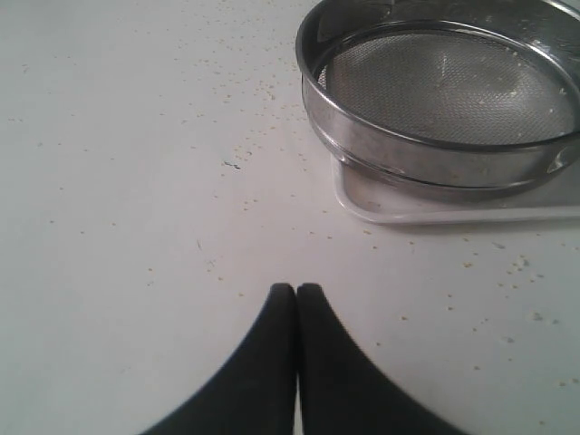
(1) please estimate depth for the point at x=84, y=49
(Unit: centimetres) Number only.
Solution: 44.7
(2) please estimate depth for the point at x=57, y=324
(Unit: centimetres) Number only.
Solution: 24.6
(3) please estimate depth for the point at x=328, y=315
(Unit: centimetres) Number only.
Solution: 9.5
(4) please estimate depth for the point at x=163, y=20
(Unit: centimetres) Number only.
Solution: 47.1
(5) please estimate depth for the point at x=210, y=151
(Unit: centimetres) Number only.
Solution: 33.1
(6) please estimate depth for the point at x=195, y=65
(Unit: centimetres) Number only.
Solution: 40.9
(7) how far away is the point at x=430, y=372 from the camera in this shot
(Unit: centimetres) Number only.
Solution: 21.1
